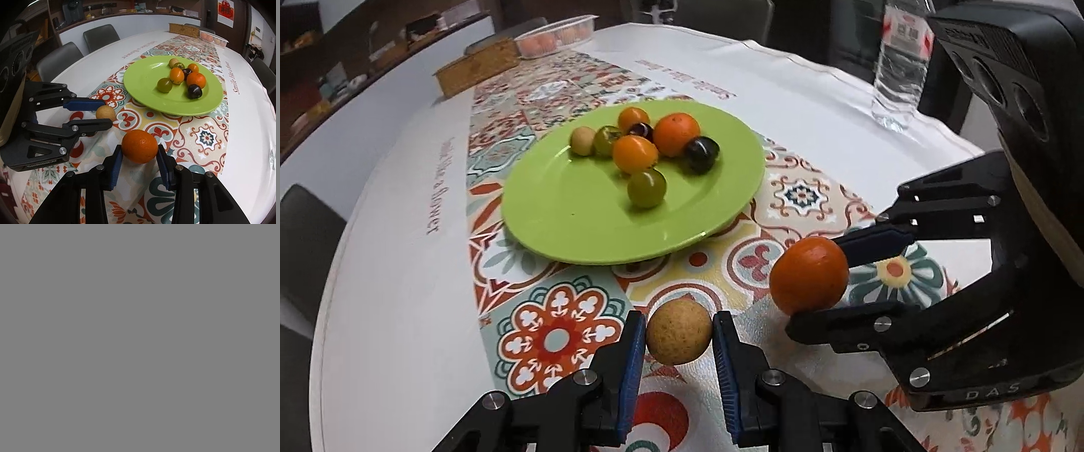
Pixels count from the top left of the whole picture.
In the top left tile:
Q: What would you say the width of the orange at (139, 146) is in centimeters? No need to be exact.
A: roughly 4 centimetres
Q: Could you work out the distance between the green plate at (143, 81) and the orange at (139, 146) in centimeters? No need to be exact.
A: I get 16 centimetres.
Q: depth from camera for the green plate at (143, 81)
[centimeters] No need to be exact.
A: Roughly 22 centimetres from the viewpoint.
